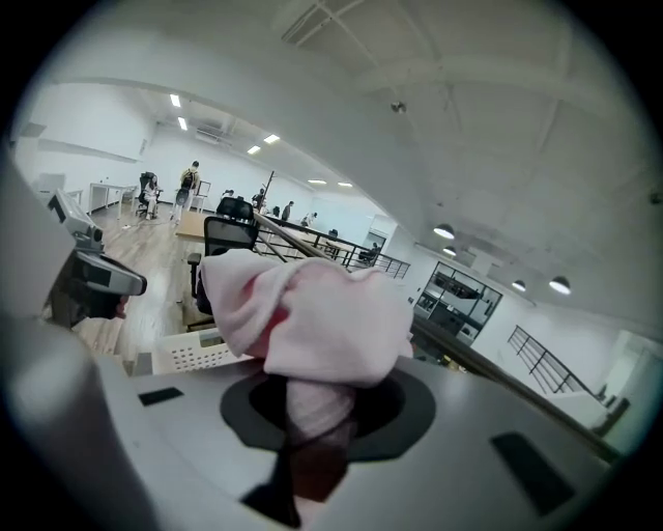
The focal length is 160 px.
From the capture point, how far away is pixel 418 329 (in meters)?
0.602

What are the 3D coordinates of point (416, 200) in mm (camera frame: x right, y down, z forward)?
(2511, -2033, 4162)

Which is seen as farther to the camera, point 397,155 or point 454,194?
point 454,194

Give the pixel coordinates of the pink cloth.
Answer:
(312, 310)

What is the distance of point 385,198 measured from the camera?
3.615 meters

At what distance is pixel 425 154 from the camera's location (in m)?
2.514

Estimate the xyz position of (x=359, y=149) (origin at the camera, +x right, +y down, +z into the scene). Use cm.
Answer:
(47.8, -212.7, 239.7)

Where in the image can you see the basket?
[192, 356]

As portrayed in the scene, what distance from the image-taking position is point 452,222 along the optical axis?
14.420 feet

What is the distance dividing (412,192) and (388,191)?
0.944 meters

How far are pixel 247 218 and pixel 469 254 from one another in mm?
6850

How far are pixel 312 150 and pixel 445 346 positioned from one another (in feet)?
9.056

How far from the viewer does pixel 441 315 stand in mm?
6488

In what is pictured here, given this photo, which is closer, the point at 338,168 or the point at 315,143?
the point at 315,143

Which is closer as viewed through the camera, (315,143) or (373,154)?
(315,143)

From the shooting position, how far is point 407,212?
14.594ft

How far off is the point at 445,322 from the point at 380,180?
7004 mm

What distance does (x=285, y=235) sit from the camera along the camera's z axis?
1346 mm

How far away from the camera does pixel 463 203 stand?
3235 millimetres
